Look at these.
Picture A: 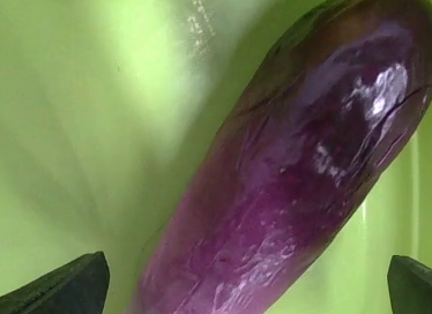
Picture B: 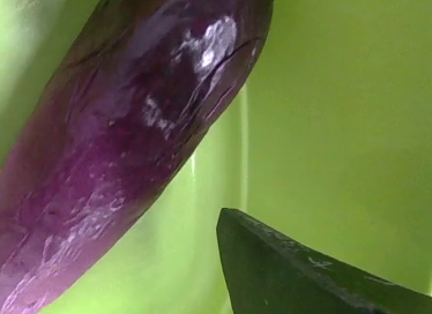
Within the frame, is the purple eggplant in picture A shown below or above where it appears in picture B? below
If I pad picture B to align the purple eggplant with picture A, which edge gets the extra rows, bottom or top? top
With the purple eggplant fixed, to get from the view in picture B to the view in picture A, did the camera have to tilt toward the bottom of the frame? no
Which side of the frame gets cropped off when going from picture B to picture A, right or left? right
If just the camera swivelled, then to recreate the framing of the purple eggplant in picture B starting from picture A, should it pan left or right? right
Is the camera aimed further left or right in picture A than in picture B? left
